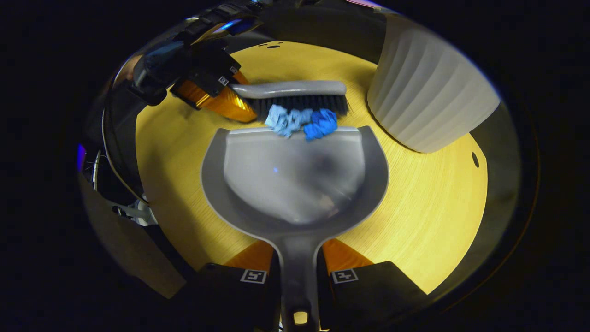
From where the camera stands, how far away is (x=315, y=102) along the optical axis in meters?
0.186

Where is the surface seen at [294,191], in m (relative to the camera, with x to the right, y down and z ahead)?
(-0.001, 0.029, 0.174)

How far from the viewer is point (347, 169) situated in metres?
0.178

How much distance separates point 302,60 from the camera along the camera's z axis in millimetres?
327

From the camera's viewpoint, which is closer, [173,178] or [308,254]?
[308,254]

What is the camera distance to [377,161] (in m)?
0.155

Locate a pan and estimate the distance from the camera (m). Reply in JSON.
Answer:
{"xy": [294, 178], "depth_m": 0.179}

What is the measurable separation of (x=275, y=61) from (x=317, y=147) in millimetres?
385

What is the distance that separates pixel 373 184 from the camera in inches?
5.97

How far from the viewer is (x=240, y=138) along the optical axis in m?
0.193

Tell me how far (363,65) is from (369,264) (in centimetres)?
55.2

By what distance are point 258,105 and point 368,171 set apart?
18.1cm

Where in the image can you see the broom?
(295, 94)

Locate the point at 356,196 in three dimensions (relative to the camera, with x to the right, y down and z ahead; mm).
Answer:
(73, 36, 165)

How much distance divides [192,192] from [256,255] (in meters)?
0.194

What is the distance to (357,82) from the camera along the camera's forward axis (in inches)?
11.21

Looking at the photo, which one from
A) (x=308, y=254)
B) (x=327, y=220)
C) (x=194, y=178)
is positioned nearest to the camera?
(x=308, y=254)

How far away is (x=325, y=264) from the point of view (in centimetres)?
8.1

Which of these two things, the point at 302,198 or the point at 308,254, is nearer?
the point at 308,254

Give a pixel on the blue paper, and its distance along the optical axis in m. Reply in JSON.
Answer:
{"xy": [321, 124], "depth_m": 0.176}
